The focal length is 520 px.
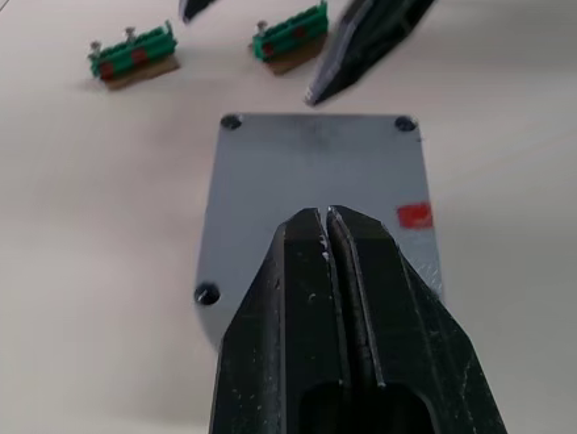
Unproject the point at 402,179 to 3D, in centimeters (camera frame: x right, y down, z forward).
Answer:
(3.7, -1.2, 16.9)

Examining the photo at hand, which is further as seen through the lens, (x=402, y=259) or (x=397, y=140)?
(x=397, y=140)

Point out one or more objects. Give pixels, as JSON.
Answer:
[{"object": "lid", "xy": [313, 199]}]

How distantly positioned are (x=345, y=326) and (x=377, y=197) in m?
0.101

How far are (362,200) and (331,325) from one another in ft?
0.333

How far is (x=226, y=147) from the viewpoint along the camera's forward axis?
0.598 ft

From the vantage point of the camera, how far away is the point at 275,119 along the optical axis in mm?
185

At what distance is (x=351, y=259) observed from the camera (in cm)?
7.5

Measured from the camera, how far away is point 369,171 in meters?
0.170

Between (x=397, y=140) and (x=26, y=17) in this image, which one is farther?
(x=26, y=17)

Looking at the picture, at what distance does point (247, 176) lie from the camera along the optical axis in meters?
0.172

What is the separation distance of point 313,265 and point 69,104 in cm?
24.9

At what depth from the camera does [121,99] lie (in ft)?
0.912

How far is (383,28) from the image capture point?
169 millimetres

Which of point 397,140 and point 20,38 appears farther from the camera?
point 20,38

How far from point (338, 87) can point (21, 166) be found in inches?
6.73

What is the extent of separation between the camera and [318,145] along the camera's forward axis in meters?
0.177

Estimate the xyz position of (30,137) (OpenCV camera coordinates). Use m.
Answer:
(-0.136, -0.042, 0.266)
